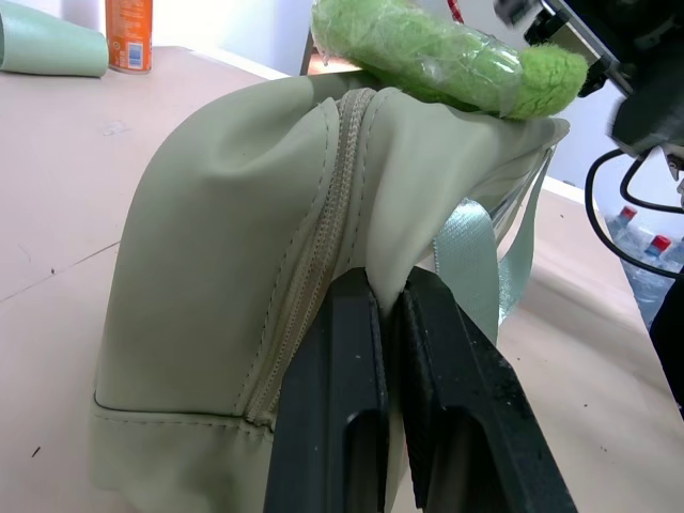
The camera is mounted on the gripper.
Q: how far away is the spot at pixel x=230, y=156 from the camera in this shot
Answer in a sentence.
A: The camera is 9.6 cm from the spot at pixel x=230, y=156.
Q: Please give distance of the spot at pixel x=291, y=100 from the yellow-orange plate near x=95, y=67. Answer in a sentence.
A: I can't find the yellow-orange plate in this picture.
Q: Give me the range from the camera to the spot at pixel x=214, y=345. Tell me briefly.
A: Close to 10.0 cm.
